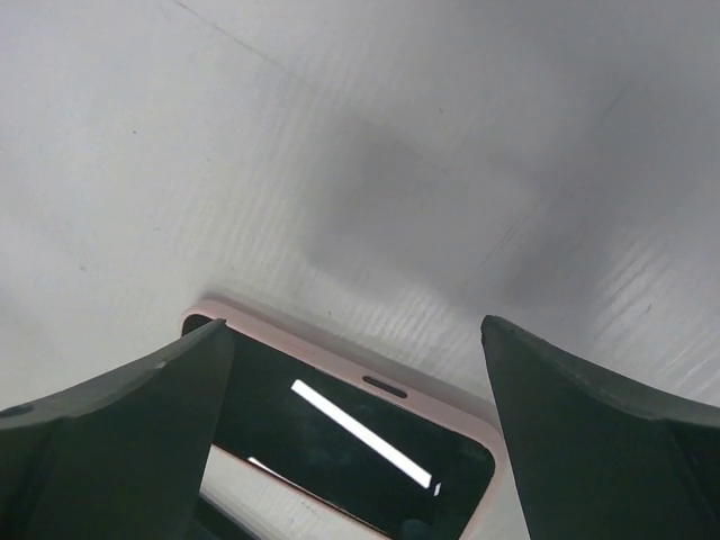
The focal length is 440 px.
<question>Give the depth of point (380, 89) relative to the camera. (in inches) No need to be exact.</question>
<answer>6 inches</answer>
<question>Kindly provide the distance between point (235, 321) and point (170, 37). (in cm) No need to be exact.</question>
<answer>12 centimeters</answer>
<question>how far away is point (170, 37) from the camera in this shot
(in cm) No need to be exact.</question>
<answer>18 centimeters</answer>
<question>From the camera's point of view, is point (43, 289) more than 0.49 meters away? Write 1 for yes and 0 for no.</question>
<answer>0</answer>
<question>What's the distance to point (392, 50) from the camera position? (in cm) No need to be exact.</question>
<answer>15 centimeters</answer>
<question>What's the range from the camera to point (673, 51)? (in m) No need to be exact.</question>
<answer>0.13 meters</answer>
